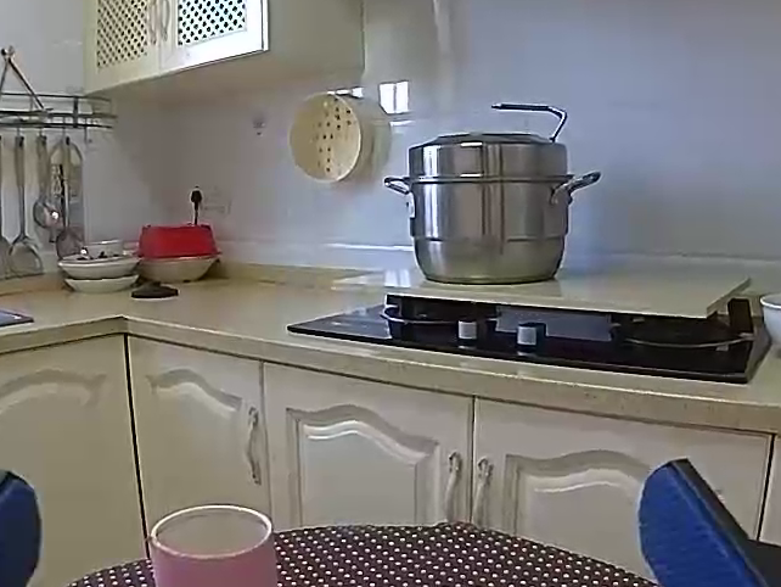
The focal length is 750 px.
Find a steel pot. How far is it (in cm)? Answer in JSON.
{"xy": [488, 195], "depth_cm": 117.4}
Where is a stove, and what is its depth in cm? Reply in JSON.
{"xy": [724, 348], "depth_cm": 97.0}
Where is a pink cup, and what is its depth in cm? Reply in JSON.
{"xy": [217, 585], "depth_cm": 43.2}
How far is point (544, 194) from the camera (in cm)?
119.0
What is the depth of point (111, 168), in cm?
216.9
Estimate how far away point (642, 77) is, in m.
1.370
